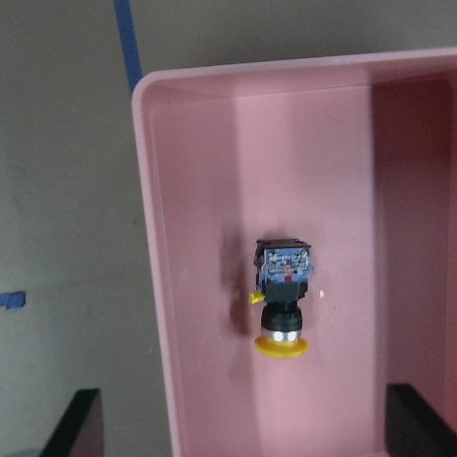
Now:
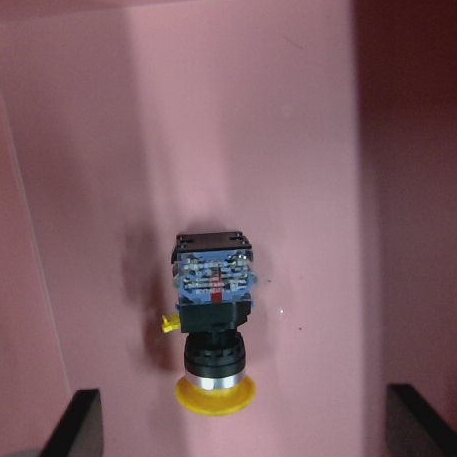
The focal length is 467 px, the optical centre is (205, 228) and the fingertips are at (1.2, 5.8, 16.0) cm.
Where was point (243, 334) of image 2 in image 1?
[300, 306]
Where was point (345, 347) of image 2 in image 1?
[363, 320]
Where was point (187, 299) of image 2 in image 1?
[269, 280]
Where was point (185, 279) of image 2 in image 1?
[269, 266]
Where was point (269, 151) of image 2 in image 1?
[318, 187]
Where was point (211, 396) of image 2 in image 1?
[280, 346]
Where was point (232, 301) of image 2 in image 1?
[298, 281]
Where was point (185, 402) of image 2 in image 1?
[263, 350]
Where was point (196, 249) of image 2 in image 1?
[276, 247]
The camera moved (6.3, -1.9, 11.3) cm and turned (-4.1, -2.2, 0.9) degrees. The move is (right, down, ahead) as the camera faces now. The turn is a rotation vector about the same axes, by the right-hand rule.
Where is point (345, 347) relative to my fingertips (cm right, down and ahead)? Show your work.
Match in image 1: (363, 320)
Lens distortion: small
Corrected for the turn = (363, 320) rotated by (4.1, 2.2, -0.9) degrees = (383, 284)
Disparity in y = 284 − 347 = -63 px
Pixels from centre = 284 − 228 = 56 px
Depth = (focal length × move down − pixels from centre × move ahead) / disparity = (467 × (-1.9) − 56 × 11.3) / (-63) = (-887.3 − 632.8) / (-63) = -1520.1 / (-63) = 24.1 cm
Right of the camera = (x − centre x) × depth / focal length = (345 − 205) × 24.1 / 467 = 7.2 cm
Down from the camera = (y − centre y) × depth / focal length = (347 − 228) × 24.1 / 467 = 6.1 cm
From the fingertips = (right, down, depth) − fingertips = (7.2, 6.1, 24.1) − (1.2, 5.8, 16.0) = (6.0, 0.3, 8.1) cm
Between the fingers? no
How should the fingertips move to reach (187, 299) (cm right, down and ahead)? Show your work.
Match in image 1: (269, 280)
Lens distortion: small
Corrected for the turn = (269, 280) rotated by (4.1, 2.2, -0.9) degrees = (288, 245)
Disparity in x = 288 − 187 = 101 px
Pixels from centre = 288 − 205 = 83 px
Depth = (focal length × move right − pixels from centre × move ahead) / disparity = (467 × 6.3 − 83 × 11.3) / 101 = (2942.1 − 937.9) / 101 = 2004.2 / 101 = 19.8 cm
Right of the camera = (x − centre x) × depth / focal length = (187 − 205) × 19.8 / 467 = -0.8 cm
Down from the camera = (y − centre y) × depth / focal length = (299 − 228) × 19.8 / 467 = 3.0 cm
From the fingertips = (right, down, depth) − fingertips = (-0.8, 3.0, 19.8) − (1.2, 5.8, 16.0) = (-2.0, -2.8, 3.8) cm
Between the fingers? no
